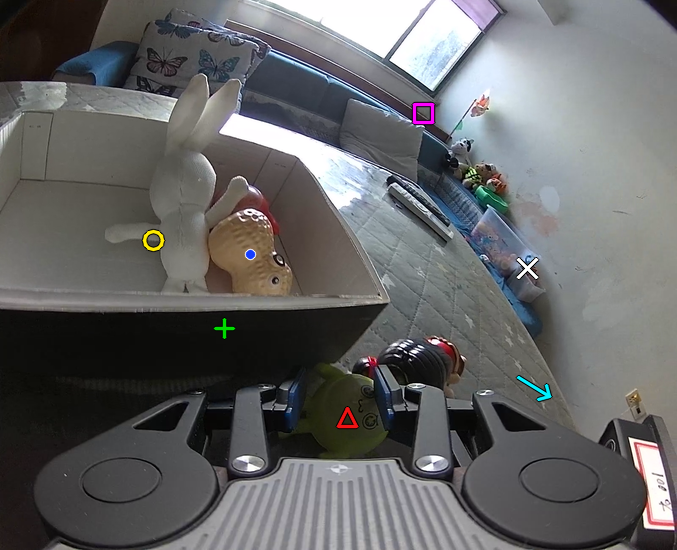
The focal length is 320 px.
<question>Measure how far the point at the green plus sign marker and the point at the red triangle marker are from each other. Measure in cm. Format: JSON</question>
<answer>{"answer_cm": 7.2}</answer>
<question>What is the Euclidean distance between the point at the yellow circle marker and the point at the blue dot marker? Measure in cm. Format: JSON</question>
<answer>{"answer_cm": 7.5}</answer>
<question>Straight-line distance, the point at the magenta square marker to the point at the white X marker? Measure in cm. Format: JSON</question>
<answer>{"answer_cm": 185.9}</answer>
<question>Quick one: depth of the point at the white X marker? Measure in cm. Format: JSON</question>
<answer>{"answer_cm": 167.1}</answer>
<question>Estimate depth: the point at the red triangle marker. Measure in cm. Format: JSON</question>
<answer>{"answer_cm": 14.6}</answer>
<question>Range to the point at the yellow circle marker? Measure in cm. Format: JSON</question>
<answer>{"answer_cm": 18.7}</answer>
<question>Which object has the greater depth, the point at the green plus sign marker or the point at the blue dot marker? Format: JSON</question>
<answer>{"answer": "point at the blue dot marker"}</answer>
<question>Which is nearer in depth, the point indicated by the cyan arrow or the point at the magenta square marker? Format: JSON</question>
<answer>{"answer": "point indicated by the cyan arrow"}</answer>
